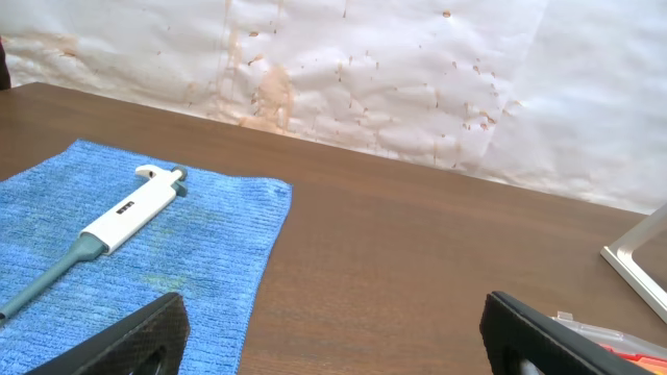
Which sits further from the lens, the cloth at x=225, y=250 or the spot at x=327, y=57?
the spot at x=327, y=57
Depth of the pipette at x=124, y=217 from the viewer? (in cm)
31.8 centimetres
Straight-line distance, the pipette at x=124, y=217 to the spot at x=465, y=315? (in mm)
343 millimetres
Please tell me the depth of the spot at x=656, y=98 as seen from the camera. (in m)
0.551 metres
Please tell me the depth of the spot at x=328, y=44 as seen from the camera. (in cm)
54.1 centimetres
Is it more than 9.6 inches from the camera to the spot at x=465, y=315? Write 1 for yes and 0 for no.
1
